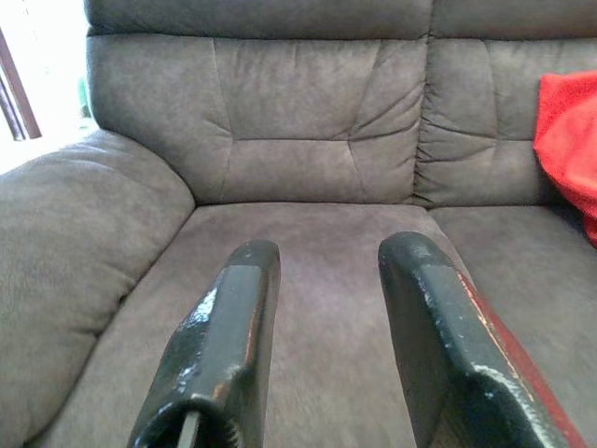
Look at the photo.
> Where in the image do you see any sofa seat, and how far from the camera (in cm)? If something is missing from the image, reply "absent".
column 322, row 280, 49.5 cm
> Not the pixel distance, the real one: how far is the spot at column 118, row 210 from the red cushion seen at column 572, row 139? If something is missing from the image, reply "absent".
75.7 cm
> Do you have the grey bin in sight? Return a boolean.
false
> Quick one: depth of the spot at column 351, row 80?
70.9 cm
